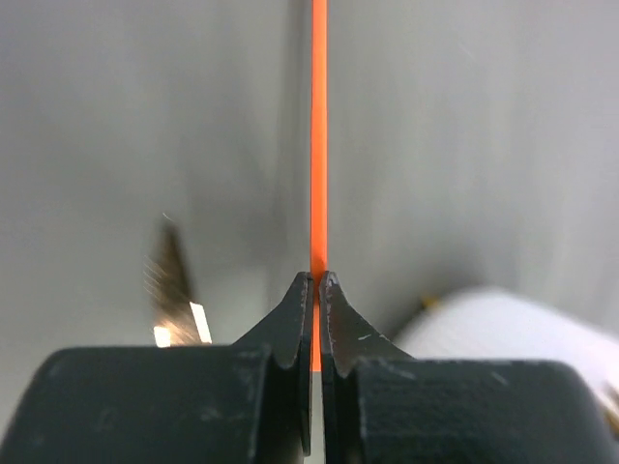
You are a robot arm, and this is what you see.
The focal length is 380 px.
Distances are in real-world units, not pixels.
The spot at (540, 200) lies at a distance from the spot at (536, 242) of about 0.032 meters.
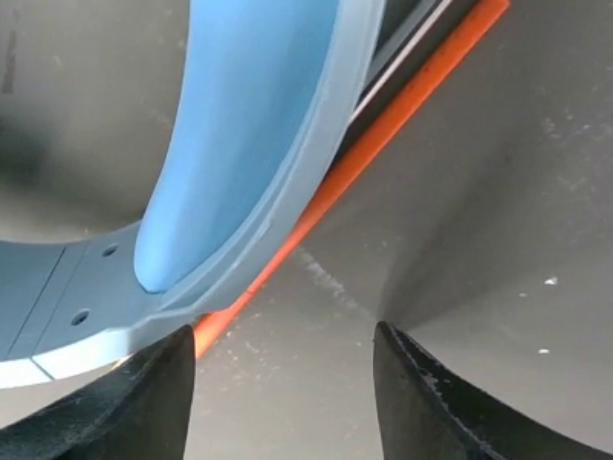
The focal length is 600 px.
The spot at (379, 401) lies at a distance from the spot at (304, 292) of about 0.031 meters.
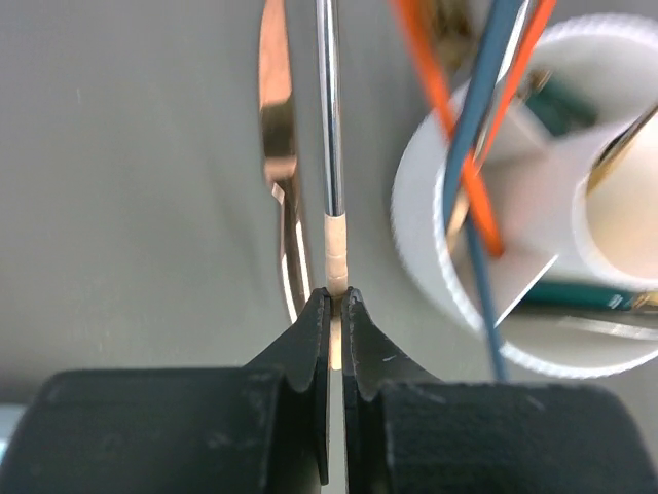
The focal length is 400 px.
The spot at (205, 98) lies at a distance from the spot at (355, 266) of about 0.134 meters.
